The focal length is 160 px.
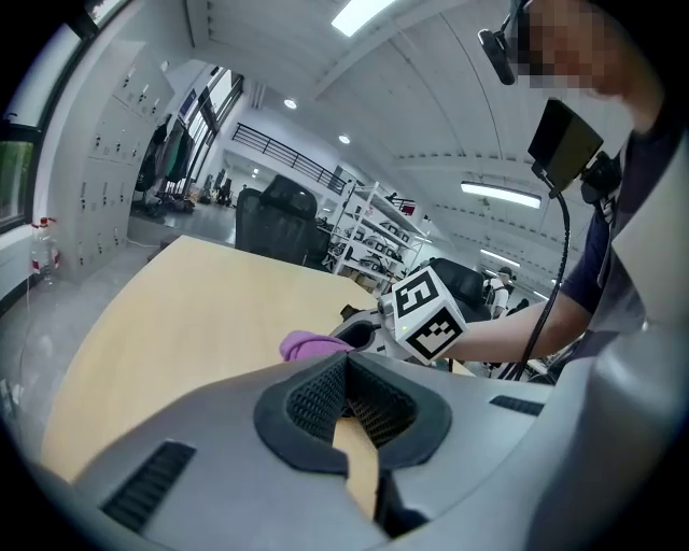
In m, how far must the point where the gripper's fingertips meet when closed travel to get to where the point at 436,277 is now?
0.124

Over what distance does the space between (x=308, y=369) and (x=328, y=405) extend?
2.7 centimetres

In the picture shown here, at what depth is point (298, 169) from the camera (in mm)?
3590

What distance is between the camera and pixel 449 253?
4.270m

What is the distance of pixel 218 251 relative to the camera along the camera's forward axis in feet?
1.880

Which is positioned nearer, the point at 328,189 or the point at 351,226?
the point at 351,226

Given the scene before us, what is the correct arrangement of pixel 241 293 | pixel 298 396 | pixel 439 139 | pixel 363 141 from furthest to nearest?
1. pixel 363 141
2. pixel 439 139
3. pixel 241 293
4. pixel 298 396

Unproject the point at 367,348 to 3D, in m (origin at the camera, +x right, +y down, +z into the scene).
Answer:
(0.029, 0.097, 0.198)

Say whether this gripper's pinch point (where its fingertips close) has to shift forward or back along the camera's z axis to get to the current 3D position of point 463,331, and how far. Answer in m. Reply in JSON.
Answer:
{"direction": "forward", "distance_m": 0.039}

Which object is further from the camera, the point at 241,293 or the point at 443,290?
the point at 241,293

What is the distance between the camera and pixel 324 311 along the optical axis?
53.6cm

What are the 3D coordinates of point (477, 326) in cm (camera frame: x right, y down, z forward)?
(18.2, 7.3, 18.1)

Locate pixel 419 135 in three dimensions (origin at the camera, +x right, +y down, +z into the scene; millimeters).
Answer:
(1088, -2040, 1827)

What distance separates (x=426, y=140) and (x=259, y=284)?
2855mm

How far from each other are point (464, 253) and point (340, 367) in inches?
208.97

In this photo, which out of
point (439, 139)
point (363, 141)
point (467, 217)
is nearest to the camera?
point (439, 139)

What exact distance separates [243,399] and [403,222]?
11.028ft

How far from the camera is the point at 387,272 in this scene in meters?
3.475

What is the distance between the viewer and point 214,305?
0.306 m

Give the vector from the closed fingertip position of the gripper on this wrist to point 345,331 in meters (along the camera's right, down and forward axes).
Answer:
(-0.008, 0.038, 0.135)

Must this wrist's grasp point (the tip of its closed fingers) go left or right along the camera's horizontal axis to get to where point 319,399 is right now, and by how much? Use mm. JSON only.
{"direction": "left", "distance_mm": 22}

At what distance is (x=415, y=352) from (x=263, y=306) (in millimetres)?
385

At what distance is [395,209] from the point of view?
8.428 feet

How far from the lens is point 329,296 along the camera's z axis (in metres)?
0.688

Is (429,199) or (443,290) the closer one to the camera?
(443,290)

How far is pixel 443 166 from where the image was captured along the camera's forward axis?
6.650 feet

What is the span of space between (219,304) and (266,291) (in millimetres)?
174
